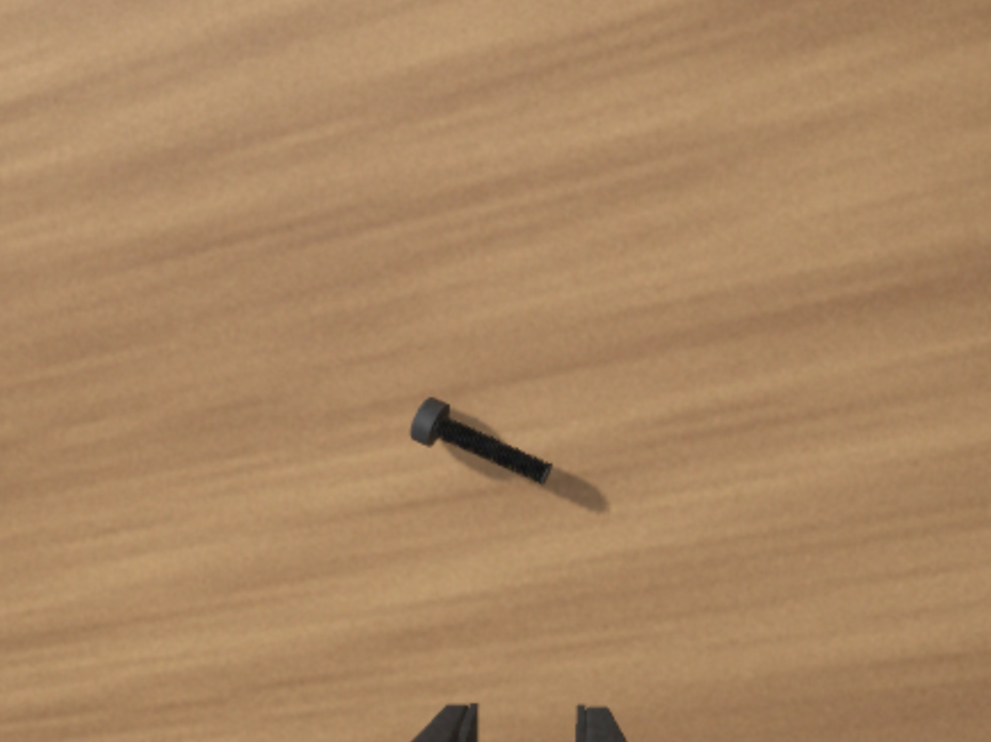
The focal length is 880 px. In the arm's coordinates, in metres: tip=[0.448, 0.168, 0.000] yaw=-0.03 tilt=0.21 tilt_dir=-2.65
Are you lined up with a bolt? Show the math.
Bolt: at (473, 441)
Going straight down, the gripper lands at: (549, 686)
Error right in the picture ≈ -0.011 m
Error up in the picture ≈ 0.044 m
Picture right, in the arm's axes = (cos(yaw), sin(yaw)) = (cos(-0.03), sin(-0.03)) = (1.000, -0.030)
Picture up, in the arm's axes = (-sin(yaw), cos(yaw)) = (0.030, 1.000)
Move = error right × picture right + error up × picture up = -0.011 × (1.000, -0.030) + 0.044 × (0.030, 1.000) = (-0.010, 0.044) m
New position = tip + move = (0.448, 0.168) + (-0.010, 0.044) = (0.438, 0.212) m
Length of the move = √((-0.010)² + 0.044²) = 0.045 m
Lined up (within 0.02 m)? 0.045 ≥ 0.02, so no
